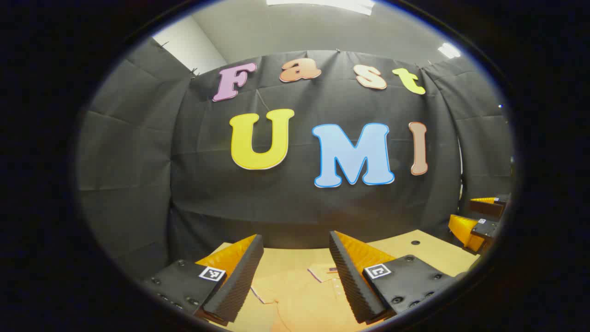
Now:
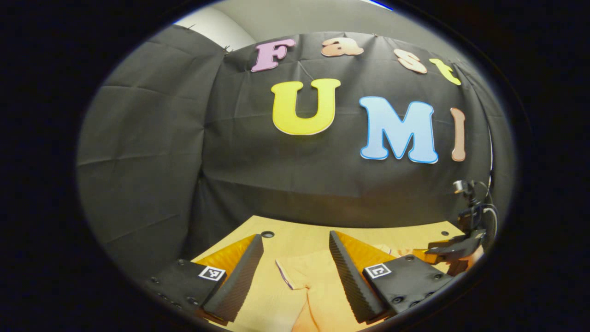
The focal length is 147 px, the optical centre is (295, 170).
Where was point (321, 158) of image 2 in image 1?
[278, 190]
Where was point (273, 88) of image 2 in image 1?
[231, 121]
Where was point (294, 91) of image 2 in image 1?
[250, 124]
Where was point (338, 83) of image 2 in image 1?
[292, 113]
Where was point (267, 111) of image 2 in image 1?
[226, 145]
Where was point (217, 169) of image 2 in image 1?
[185, 201]
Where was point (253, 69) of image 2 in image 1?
[215, 98]
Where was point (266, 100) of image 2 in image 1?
[225, 133]
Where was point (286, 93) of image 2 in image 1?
[242, 127]
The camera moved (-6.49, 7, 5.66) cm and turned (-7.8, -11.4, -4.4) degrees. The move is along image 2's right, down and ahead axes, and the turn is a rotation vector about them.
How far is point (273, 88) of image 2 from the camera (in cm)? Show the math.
Match in image 1: (231, 121)
Lens distortion: too large to triangulate
Depth by eye: about 70.1 cm
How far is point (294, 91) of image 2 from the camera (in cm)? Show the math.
Match in image 1: (250, 124)
Lens distortion: too large to triangulate
Depth by eye: about 67.5 cm
